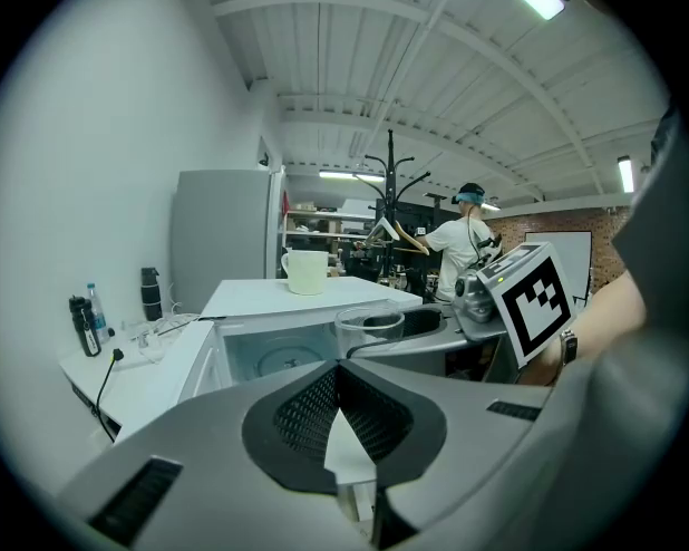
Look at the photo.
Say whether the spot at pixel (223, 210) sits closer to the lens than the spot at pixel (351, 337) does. No
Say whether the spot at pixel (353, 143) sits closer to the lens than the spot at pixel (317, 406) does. No
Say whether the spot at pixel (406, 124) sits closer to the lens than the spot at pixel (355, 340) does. No
